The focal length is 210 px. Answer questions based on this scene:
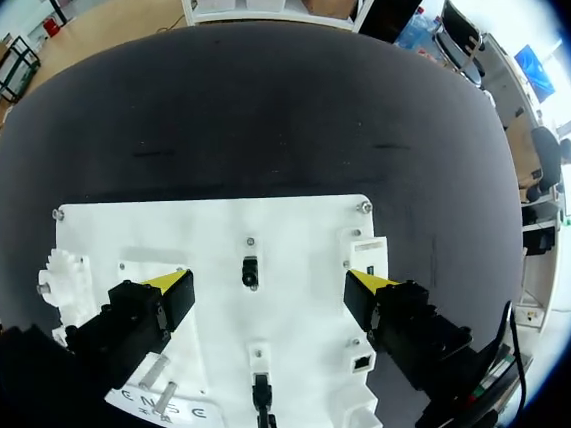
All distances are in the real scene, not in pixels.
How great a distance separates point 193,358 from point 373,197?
0.633 ft

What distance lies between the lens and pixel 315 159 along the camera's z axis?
0.534 feet

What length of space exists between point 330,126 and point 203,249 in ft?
0.464

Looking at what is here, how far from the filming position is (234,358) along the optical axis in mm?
131

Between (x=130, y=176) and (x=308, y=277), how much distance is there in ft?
0.534

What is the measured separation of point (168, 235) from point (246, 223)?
0.189 feet

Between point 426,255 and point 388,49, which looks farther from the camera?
point 388,49

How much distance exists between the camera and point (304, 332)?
140 millimetres

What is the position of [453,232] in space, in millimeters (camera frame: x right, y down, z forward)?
(185, 24, 179)

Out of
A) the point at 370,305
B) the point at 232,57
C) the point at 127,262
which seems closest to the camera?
the point at 370,305

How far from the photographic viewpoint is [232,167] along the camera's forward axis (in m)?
0.153

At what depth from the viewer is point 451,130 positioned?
0.197 m

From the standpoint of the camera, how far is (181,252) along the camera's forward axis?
13.4 centimetres

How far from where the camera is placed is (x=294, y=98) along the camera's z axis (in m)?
0.167

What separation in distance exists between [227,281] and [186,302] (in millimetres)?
47

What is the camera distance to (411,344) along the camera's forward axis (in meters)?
0.048

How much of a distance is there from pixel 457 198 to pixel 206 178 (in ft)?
0.856

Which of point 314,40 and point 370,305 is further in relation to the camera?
point 314,40

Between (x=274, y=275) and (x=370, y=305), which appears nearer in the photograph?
(x=370, y=305)

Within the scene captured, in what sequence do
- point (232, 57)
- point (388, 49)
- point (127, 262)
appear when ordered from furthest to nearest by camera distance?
point (388, 49) → point (232, 57) → point (127, 262)

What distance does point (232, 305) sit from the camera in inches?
5.33

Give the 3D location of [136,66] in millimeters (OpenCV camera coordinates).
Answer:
(-166, -161, 147)

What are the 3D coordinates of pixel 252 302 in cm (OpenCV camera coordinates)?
(-2.2, 6.2, 13.8)
